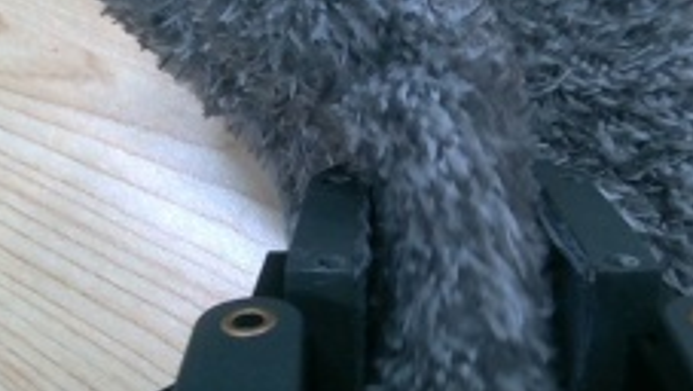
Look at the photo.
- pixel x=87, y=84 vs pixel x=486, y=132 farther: Pixel x=87, y=84
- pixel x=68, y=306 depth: 141 mm
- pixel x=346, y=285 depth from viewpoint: 74 mm
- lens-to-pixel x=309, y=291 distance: 75 mm
